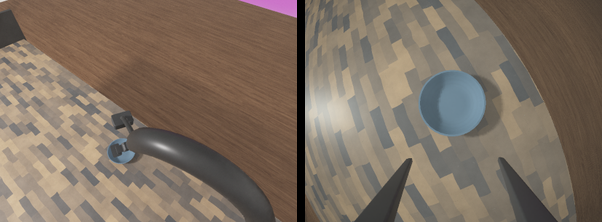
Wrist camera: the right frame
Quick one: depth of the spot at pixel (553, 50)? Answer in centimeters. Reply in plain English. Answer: The depth is 124 centimeters.
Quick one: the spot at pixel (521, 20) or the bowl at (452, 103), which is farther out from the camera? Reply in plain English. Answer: Looks like the spot at pixel (521, 20).
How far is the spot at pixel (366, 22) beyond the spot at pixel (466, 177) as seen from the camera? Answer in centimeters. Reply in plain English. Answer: It's 5 centimeters deeper.
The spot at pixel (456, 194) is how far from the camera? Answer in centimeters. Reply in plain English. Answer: It's about 25 centimeters away.
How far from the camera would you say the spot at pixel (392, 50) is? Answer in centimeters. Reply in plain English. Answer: The depth is 28 centimeters.
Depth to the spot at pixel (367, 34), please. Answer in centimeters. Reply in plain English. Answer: Approximately 29 centimeters.
